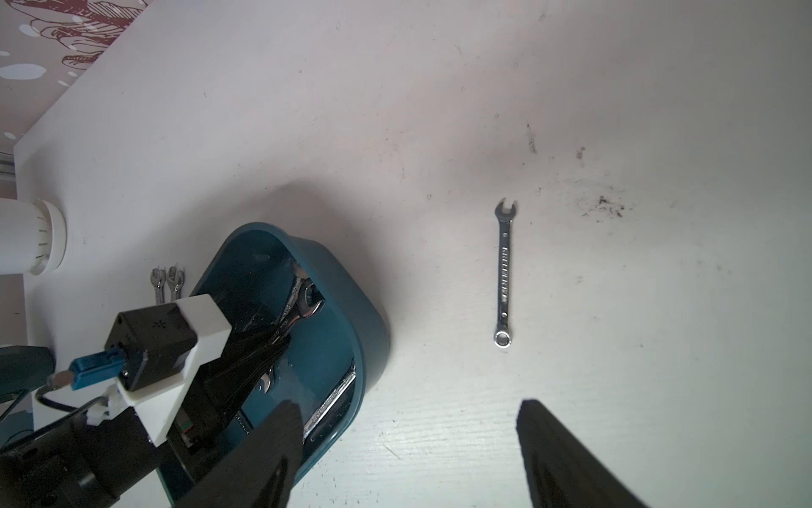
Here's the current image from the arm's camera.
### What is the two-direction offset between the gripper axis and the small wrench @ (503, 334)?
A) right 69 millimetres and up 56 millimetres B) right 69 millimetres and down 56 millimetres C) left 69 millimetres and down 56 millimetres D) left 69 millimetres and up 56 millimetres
B

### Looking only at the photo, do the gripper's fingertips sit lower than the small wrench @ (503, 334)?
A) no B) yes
B

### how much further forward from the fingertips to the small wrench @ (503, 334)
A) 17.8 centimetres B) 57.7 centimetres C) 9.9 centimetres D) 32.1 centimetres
C

